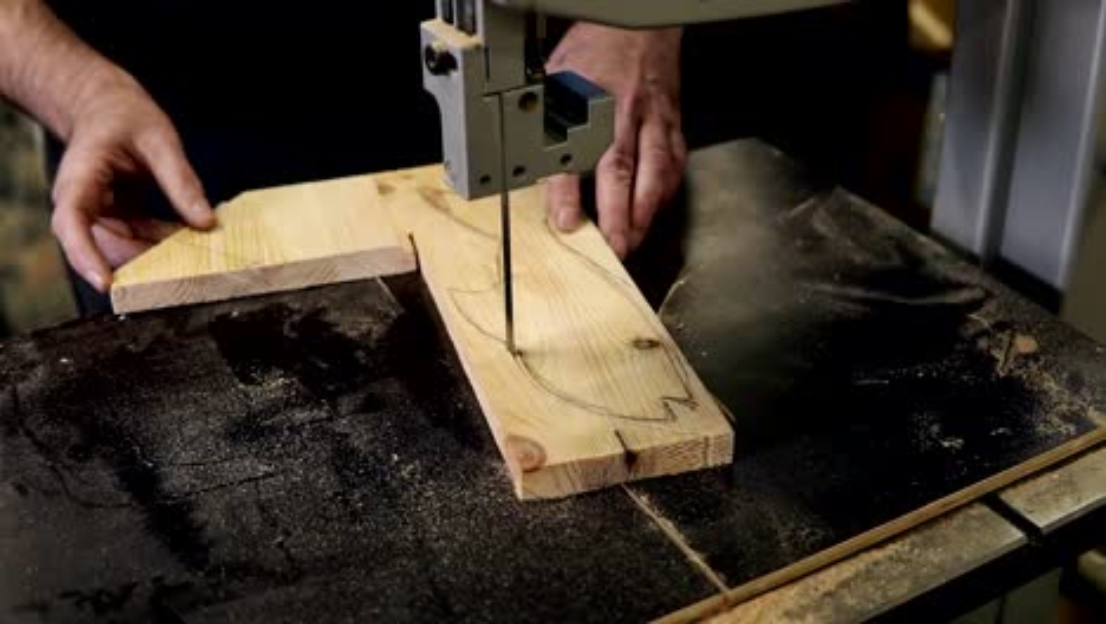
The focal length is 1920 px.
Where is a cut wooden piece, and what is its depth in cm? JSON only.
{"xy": [563, 339], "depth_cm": 131.5}
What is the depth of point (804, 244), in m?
1.458
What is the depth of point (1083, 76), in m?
1.342
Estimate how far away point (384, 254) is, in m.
1.430
